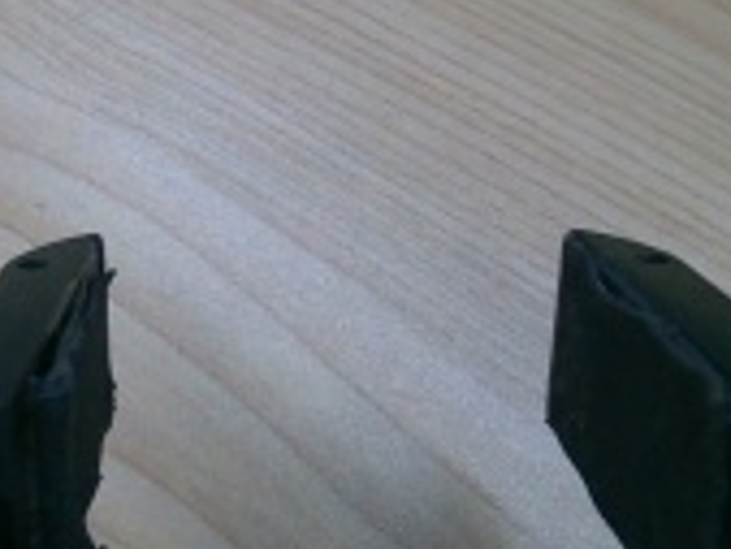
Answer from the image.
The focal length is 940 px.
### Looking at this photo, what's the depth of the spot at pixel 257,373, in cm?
13.5 centimetres

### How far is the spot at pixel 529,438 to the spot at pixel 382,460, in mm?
20 millimetres

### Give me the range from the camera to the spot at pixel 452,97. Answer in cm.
16.1 centimetres

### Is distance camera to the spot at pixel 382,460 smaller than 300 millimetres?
yep

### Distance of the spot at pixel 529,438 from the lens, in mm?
133 millimetres

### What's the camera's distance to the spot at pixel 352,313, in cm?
14.0 centimetres

